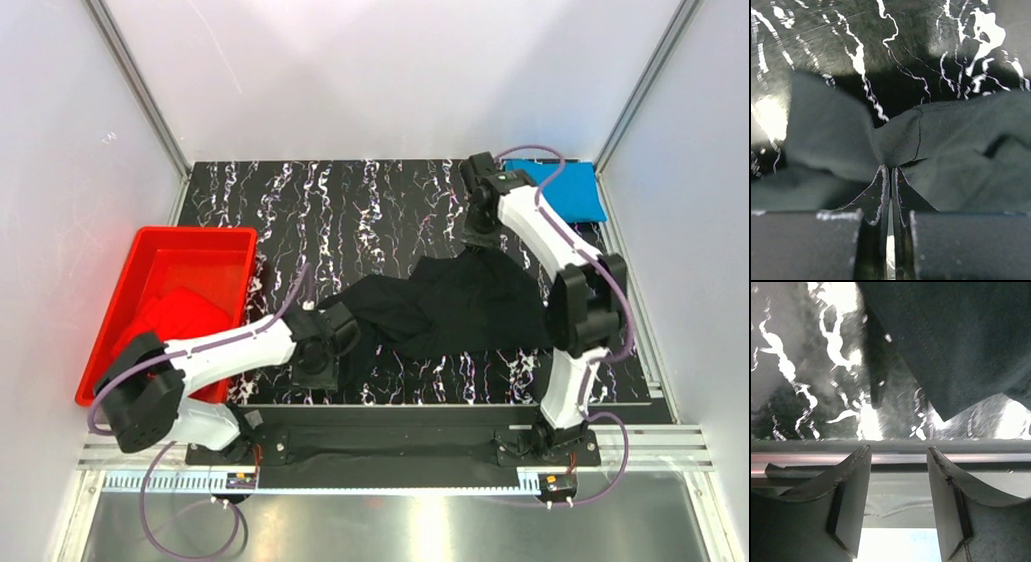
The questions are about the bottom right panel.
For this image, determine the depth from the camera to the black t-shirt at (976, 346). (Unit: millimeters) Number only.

121

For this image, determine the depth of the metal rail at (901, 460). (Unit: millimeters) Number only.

201

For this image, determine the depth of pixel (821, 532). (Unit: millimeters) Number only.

63

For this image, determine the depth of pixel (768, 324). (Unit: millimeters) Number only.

121

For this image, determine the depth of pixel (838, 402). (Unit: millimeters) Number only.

154

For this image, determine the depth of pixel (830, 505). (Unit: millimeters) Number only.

70

